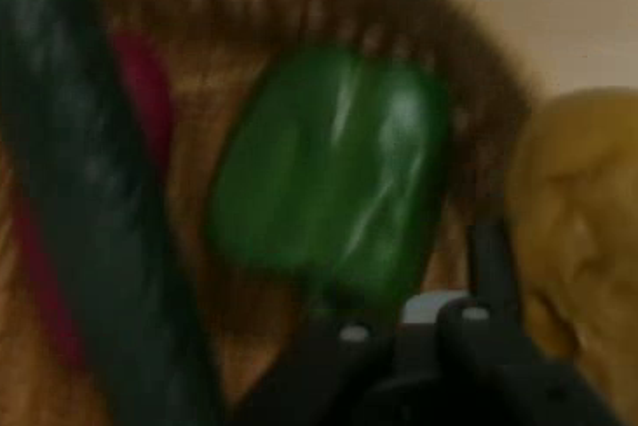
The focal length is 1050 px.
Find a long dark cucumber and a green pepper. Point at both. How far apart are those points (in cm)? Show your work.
Long dark cucumber: pixel (58, 137), depth ≈ 29.3 cm
Green pepper: pixel (333, 173), depth ≈ 30.5 cm
Gap in the image plane ≈ 7.5 cm
Depth gap = 30.5 − 29.3 = 1.2 cm
Distance = √(gap in the image plane² + depth gap²) = √(7.5² + 1.2²) = 7.6 cm
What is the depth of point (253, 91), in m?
0.325
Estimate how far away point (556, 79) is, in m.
0.376
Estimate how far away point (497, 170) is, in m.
0.337
